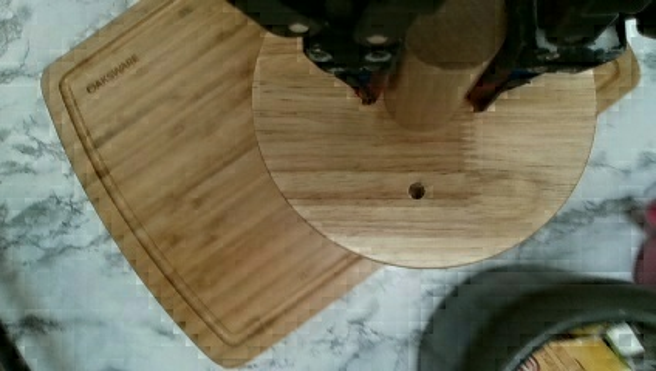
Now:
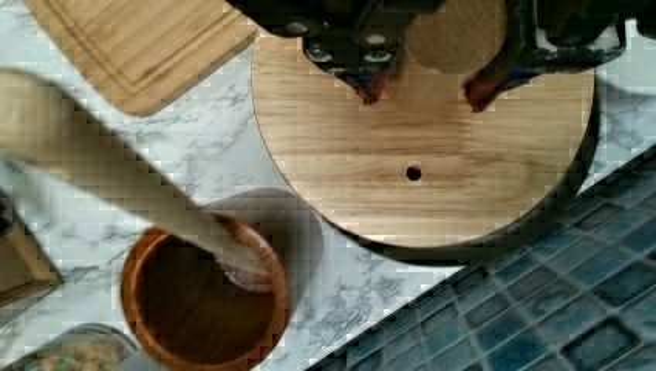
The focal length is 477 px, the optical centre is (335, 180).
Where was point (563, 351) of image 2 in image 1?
out of view
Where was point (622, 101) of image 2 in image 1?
out of view
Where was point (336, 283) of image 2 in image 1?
out of view
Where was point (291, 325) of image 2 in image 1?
out of view
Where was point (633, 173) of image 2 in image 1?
out of view
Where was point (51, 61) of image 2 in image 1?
[140, 304]
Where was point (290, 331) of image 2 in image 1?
out of view
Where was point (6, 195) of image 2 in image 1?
out of view
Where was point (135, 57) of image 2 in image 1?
[237, 310]
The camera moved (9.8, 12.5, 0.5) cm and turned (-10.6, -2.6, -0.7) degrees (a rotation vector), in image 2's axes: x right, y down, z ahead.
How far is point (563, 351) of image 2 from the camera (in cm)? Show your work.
Same point in image 1: out of view, so can't triangulate
Depth: about 22.9 cm
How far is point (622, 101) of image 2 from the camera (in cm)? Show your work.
Same point in image 1: out of view, so can't triangulate
Depth: about 35.9 cm
